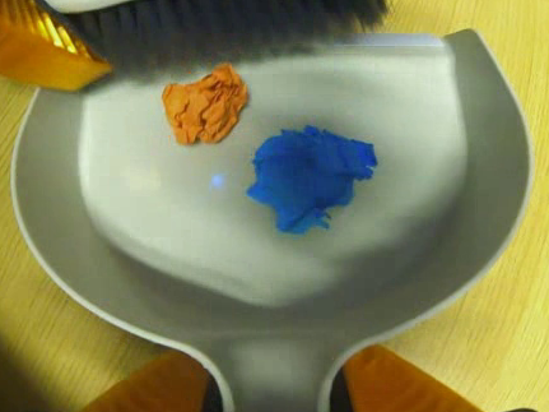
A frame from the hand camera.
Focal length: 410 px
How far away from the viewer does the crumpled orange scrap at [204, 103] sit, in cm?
17.7 cm.
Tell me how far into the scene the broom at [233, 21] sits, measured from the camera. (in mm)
155 mm.
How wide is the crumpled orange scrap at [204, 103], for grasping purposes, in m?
0.038 m.
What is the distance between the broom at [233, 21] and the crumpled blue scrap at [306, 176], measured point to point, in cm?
7.7 cm.
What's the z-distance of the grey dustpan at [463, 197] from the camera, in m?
0.155 m.
